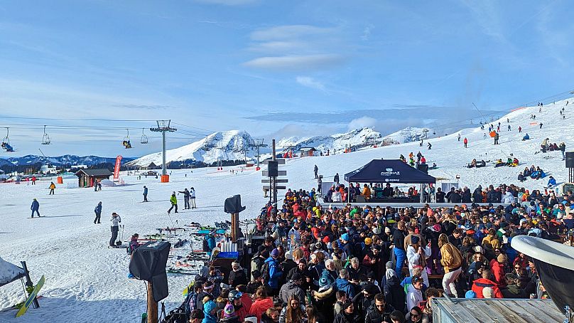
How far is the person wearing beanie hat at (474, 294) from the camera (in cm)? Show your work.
Opposite edges: (465, 294), (482, 294)
Physical span ≈ 23.8 cm
Apparent span = 482 - 465 = 17 px
Focal length ≈ 430 px
Depth = focal length · physical span / apparent span = 430 · 23.8 / 17 = 602.0 cm
